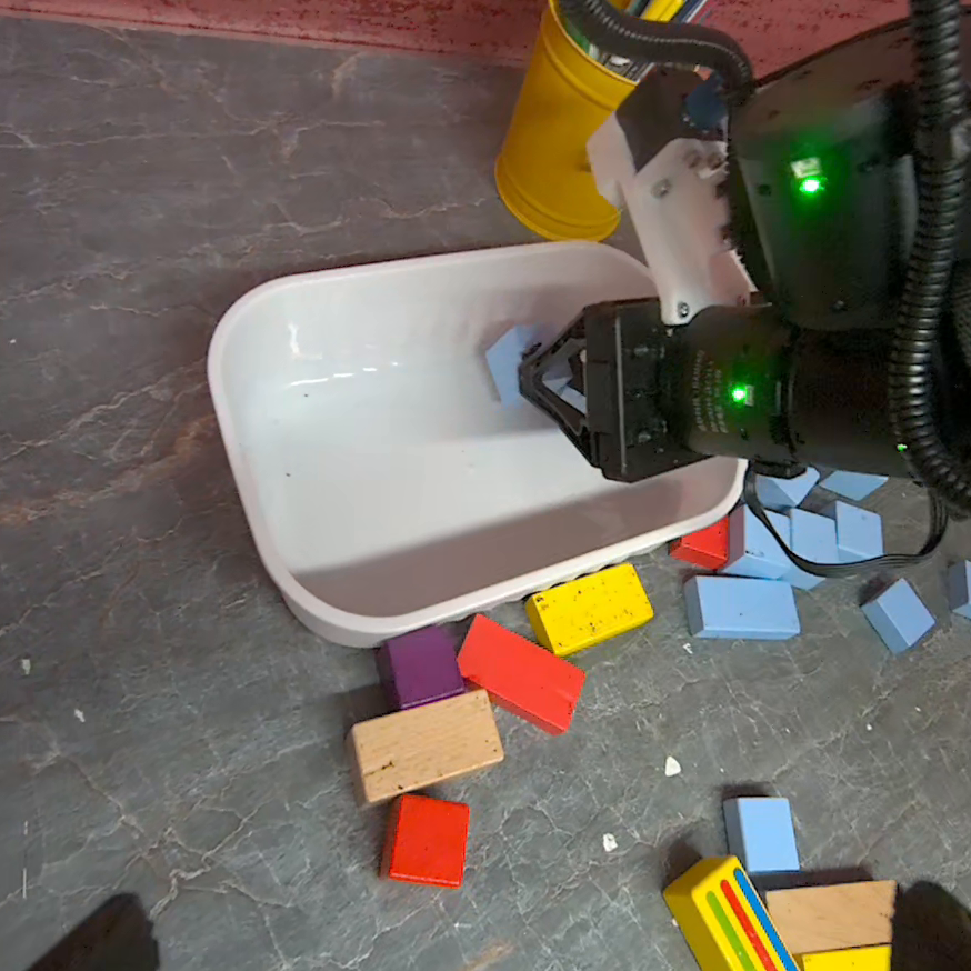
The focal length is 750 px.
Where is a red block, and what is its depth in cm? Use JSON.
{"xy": [424, 832], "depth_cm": 29.6}
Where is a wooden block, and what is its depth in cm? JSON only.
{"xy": [439, 740], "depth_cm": 31.2}
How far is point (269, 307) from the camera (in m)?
0.337
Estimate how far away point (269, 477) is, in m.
0.363
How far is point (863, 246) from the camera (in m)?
0.201
